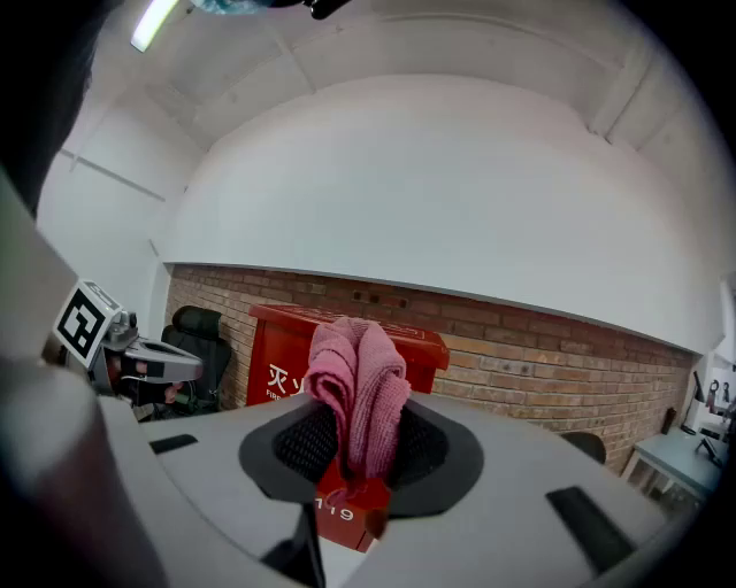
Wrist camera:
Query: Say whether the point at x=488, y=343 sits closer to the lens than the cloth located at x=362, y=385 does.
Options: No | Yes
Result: No
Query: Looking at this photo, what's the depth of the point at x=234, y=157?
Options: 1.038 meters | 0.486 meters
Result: 1.038 meters
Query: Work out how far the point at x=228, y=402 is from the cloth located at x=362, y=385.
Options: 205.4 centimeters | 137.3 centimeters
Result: 137.3 centimeters
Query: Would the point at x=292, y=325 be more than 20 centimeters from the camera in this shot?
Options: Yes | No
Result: Yes
